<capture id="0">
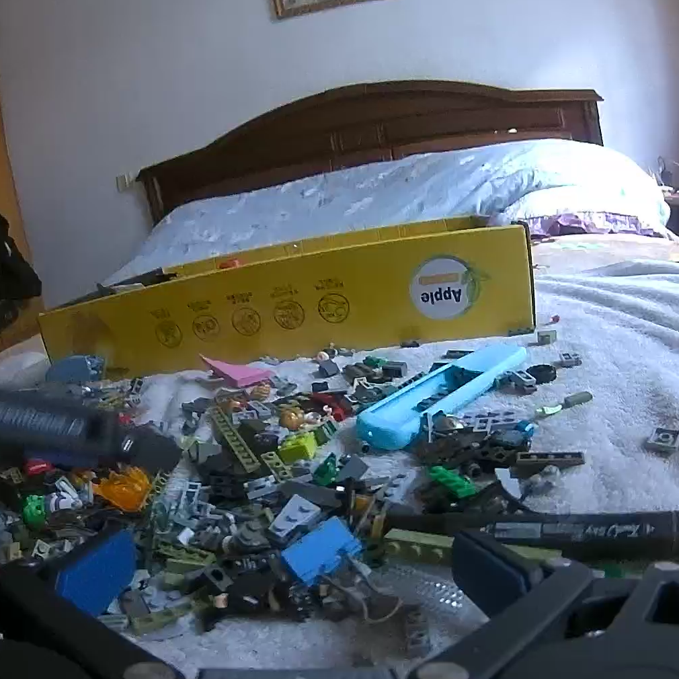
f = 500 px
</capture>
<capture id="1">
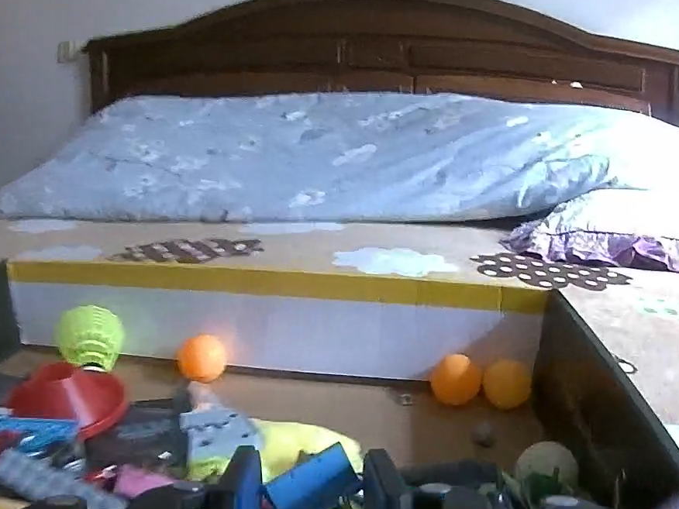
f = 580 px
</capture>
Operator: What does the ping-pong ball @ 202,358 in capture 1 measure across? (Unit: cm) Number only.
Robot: 4.3
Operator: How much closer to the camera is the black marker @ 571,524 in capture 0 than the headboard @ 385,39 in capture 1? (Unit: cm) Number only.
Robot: 155.1
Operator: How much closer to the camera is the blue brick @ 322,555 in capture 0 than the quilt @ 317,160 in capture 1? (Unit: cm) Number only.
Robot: 114.8
